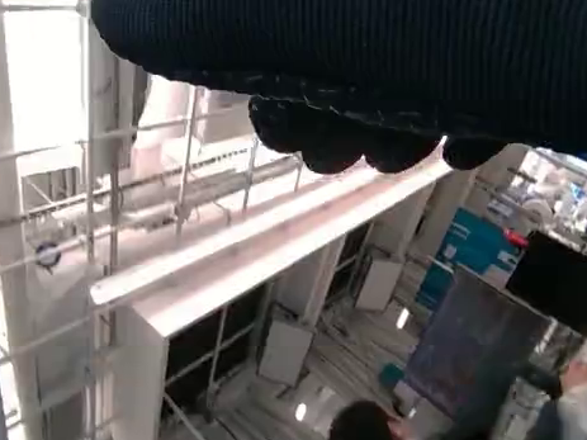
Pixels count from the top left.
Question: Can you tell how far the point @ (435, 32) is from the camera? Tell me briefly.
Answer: About 0.056 m from the camera.

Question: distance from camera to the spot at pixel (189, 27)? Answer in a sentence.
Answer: The depth is 0.073 m.

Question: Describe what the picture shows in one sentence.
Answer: A tilted view of a bright, cluttered indoor space with metal rails, a long pale beam and the top of a person's dark-haired head, partly covered by a large black ribbed shape at the top.

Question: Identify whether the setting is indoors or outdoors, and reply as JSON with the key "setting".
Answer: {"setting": "indoors"}

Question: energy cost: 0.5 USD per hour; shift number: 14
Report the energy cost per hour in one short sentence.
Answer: The energy cost is 0.5 USD per hour.

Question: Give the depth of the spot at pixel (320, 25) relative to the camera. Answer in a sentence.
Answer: Its depth is about 0.062 m.

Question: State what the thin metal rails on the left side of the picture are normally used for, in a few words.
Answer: Supporting or enclosing things

